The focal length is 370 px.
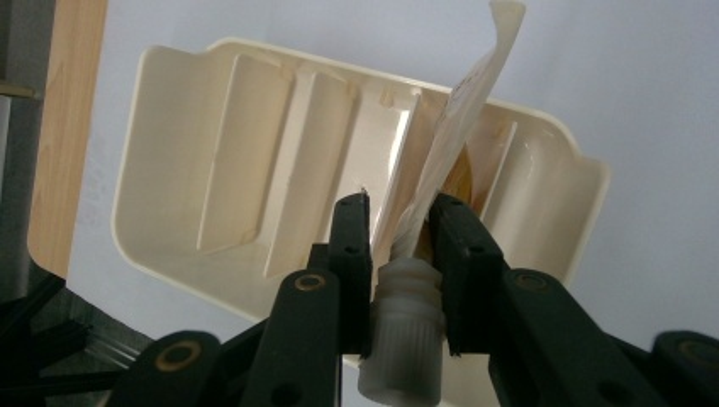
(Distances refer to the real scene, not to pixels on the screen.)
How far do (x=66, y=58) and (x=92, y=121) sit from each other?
7.8 centimetres

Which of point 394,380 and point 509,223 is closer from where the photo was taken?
point 394,380

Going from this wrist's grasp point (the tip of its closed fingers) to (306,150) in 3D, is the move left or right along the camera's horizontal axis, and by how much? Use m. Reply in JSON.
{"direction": "left", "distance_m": 0.041}

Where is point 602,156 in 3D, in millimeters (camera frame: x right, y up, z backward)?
(146, 28, -220)

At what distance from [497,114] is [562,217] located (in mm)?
63

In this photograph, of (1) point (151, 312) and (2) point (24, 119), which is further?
(2) point (24, 119)

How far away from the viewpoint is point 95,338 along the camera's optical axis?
119.5 cm

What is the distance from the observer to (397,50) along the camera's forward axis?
24.5 cm

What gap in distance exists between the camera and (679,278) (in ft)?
0.71

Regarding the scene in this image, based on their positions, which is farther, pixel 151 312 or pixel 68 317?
pixel 68 317

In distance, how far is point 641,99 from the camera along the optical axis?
0.21 metres

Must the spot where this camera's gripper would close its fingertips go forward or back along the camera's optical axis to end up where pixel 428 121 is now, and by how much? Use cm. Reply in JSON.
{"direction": "forward", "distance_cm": 9.1}

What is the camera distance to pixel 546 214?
7.98 inches

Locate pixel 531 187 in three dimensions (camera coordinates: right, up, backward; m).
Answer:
(0.108, 0.010, -0.231)

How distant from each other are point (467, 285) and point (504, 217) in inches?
6.84

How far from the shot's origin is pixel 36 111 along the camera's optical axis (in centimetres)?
110.7

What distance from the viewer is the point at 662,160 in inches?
8.33

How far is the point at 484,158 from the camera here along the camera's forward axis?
0.22 metres

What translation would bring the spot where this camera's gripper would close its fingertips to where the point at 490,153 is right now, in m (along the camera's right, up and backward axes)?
(0.067, 0.037, -0.101)

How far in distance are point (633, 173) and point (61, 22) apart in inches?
18.89

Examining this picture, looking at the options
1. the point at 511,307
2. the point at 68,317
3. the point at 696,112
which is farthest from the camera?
the point at 68,317

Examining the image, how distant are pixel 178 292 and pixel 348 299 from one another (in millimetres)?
287

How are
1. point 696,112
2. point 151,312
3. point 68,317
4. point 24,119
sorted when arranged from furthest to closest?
point 68,317 > point 24,119 > point 151,312 > point 696,112

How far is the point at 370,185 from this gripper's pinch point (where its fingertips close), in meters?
0.14

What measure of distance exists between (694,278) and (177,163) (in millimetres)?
318

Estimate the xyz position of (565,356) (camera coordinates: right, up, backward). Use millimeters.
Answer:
(31, -23, -55)

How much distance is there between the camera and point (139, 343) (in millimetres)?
1150
